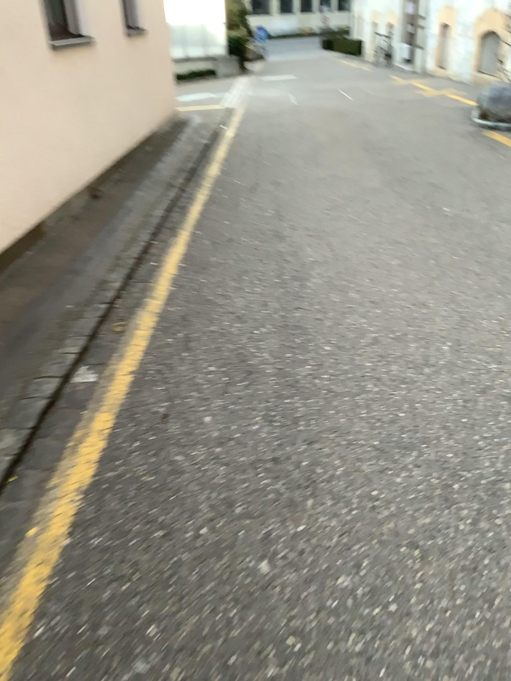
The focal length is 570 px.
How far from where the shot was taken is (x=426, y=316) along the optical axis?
2.77 m

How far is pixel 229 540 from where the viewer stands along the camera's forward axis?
1610mm

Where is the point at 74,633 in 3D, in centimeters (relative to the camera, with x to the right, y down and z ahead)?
(-44, 74, 139)

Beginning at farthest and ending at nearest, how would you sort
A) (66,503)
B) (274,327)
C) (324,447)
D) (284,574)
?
(274,327), (324,447), (66,503), (284,574)

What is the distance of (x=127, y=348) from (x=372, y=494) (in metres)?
1.44

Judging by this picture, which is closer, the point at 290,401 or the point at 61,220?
the point at 290,401

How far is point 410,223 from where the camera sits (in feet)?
13.4

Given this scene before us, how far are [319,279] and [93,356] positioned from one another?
4.47 ft

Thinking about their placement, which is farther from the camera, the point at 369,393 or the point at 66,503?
the point at 369,393

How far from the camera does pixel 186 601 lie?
144 cm

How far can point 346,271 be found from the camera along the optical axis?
336 centimetres

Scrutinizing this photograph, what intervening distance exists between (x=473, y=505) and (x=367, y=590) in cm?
44

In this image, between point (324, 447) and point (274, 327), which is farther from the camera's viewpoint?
point (274, 327)

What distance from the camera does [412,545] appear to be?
154 cm

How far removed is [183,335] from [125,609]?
1517 millimetres

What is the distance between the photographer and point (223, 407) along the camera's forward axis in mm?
2209

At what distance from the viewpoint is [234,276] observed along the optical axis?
3.42 metres

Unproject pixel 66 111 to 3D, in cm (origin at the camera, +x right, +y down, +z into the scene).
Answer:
(-146, -172, 442)

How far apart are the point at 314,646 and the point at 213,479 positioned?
650 millimetres

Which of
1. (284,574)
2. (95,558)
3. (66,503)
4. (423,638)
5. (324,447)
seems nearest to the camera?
(423,638)

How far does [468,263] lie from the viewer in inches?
132

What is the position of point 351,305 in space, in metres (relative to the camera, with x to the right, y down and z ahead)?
(0.50, -0.14, 2.94)

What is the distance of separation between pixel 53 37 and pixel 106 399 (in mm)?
3170
